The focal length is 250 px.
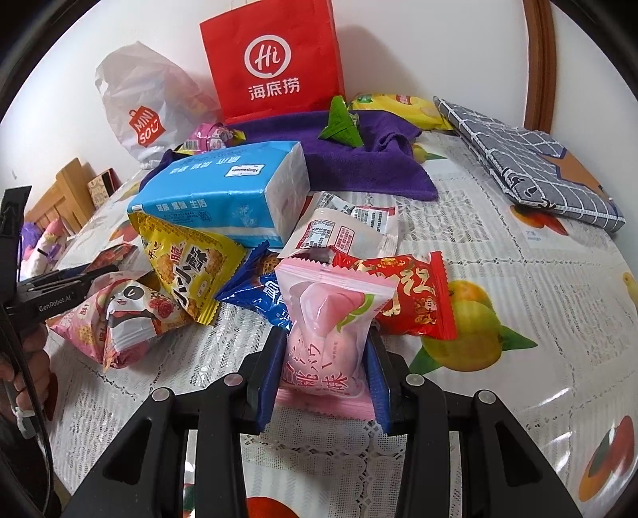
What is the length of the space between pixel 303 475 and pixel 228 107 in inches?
20.15

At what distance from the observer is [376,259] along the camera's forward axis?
0.133 metres

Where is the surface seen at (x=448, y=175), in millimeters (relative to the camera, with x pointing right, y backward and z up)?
(137, -231, 105)

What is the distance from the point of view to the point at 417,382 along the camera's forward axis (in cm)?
7.1

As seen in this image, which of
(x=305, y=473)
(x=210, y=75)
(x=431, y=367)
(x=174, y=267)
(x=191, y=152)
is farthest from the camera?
(x=210, y=75)

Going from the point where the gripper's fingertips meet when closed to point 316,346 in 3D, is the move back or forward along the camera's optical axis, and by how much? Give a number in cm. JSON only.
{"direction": "back", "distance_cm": 3.6}

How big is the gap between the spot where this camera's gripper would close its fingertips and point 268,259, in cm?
6.4

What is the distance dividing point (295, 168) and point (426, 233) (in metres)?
0.114

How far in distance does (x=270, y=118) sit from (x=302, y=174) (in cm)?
24.8

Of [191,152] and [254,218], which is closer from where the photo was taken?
[254,218]

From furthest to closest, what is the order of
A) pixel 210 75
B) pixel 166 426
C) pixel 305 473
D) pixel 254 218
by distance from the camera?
1. pixel 210 75
2. pixel 254 218
3. pixel 305 473
4. pixel 166 426

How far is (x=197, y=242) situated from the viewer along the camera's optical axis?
0.149 metres

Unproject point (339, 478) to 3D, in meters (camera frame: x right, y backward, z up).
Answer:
(0.007, -0.077, -0.089)

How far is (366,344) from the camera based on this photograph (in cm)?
9.9

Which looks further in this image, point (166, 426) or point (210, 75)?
point (210, 75)

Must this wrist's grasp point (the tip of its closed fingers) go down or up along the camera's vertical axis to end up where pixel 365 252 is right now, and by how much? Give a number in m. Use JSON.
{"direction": "up", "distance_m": 0.048}

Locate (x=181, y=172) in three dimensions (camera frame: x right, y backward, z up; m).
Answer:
(-0.124, -0.175, 0.086)

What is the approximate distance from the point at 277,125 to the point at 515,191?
0.368 m

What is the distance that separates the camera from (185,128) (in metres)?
0.362

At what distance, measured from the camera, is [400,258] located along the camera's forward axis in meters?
0.132

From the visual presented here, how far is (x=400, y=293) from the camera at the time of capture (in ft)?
0.395

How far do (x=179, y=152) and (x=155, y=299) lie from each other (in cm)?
27.8

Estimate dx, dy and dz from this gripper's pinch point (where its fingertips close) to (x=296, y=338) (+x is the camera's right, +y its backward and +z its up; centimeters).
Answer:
(-1.2, 3.1, 0.9)

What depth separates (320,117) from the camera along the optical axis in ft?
1.126

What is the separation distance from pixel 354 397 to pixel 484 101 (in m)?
0.615

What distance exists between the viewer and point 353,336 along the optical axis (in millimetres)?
95

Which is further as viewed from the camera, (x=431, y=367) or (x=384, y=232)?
(x=384, y=232)
